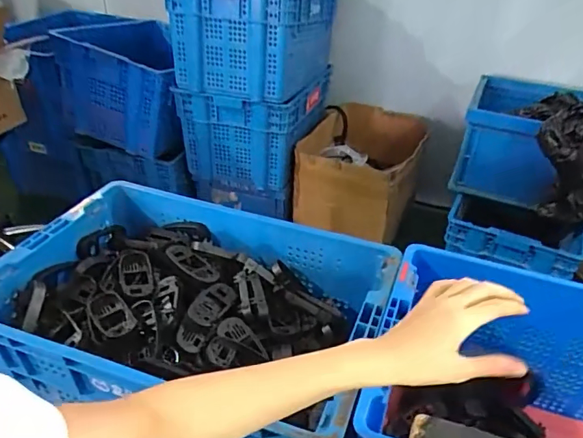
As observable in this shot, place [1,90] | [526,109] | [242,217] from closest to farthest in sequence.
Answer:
1. [242,217]
2. [1,90]
3. [526,109]

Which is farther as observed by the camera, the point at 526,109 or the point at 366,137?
the point at 366,137

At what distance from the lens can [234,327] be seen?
72.3 centimetres

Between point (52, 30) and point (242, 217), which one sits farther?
point (52, 30)

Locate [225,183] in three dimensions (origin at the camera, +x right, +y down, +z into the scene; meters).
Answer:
(-0.221, -0.116, 1.647)

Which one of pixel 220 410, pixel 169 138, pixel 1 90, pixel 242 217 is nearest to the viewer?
pixel 220 410

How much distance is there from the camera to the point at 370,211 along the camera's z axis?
1.595 metres

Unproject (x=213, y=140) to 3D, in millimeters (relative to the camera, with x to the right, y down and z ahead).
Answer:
(-247, -245, 1564)

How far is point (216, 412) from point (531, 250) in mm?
1216

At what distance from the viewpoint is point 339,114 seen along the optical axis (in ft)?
5.794

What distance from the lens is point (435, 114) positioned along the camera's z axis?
2090 mm

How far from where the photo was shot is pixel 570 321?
750mm

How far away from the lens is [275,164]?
157.6cm

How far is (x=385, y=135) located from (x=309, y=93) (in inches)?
13.94

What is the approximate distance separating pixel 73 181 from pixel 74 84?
0.379 metres

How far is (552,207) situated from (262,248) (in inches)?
34.76

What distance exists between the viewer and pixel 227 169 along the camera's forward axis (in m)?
1.621

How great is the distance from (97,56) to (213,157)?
439 mm

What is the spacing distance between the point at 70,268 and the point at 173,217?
20.5cm

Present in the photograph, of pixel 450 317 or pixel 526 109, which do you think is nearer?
pixel 450 317

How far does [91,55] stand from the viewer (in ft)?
4.906

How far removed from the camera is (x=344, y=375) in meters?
0.393

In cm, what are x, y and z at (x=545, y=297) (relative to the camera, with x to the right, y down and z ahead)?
(42.1, 13.1, 75.0)
